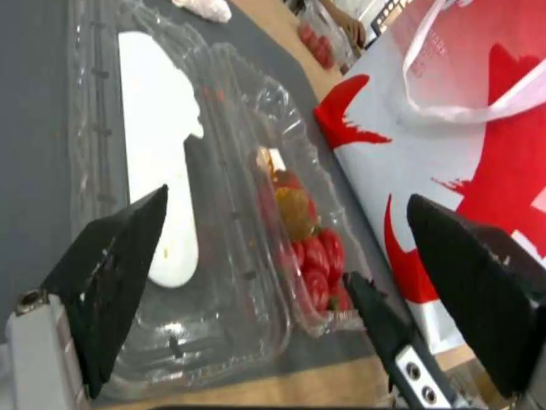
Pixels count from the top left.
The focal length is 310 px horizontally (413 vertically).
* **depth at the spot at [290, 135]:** 13.7 inches.
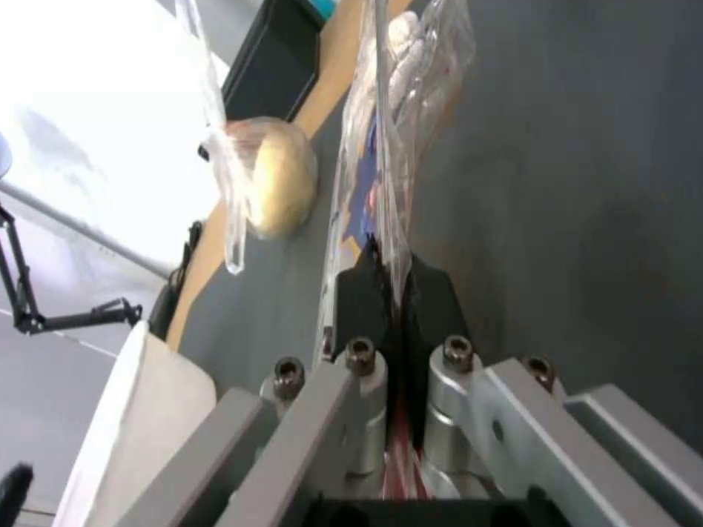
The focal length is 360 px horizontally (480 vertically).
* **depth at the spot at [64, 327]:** 32.3 inches.
